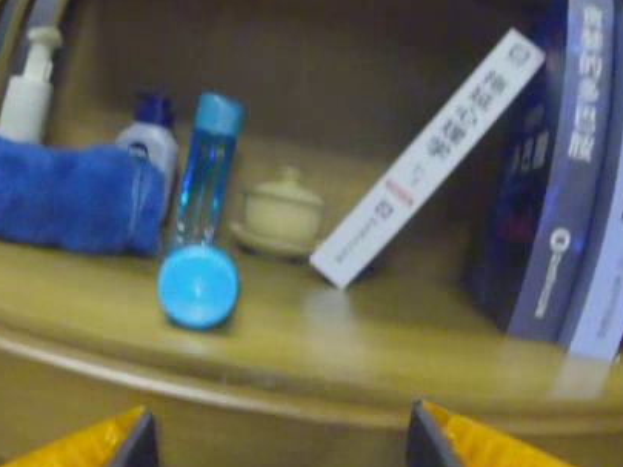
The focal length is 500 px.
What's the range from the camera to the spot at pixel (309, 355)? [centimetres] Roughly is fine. 19 cm
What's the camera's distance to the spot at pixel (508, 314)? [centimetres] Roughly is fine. 29 cm
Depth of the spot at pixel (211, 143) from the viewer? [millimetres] 407 mm
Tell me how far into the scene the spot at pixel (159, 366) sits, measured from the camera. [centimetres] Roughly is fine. 16 cm
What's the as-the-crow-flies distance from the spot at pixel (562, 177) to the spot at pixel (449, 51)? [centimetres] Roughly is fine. 29 cm
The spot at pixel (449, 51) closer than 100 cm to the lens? Yes
